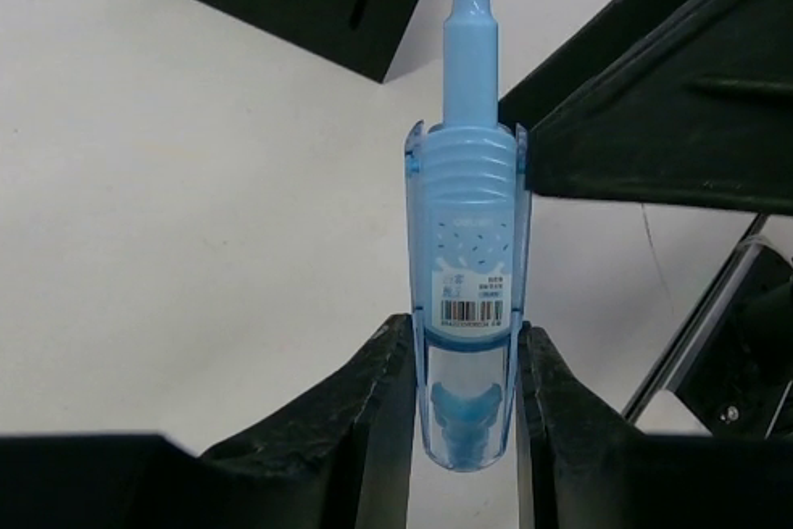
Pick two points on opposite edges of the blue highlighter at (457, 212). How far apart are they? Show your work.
Physical size ~ 2.5 cm
Endpoints: (406, 215), (527, 210)
Size in pixels = sqrt((527 - 406)**2 + (215 - 210)**2) = 121 px
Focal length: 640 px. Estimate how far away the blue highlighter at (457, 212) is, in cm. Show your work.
Depth = focal length * physical size / size in pixels = 640 * 2.5 / 121 = 13.2 cm
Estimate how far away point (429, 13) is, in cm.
51.3
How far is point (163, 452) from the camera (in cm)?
4.1
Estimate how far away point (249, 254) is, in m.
0.35
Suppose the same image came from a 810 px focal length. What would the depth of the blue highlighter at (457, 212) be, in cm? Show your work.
Depth = focal length * physical size / size in pixels = 810 * 2.5 / 121 = 16.7 cm
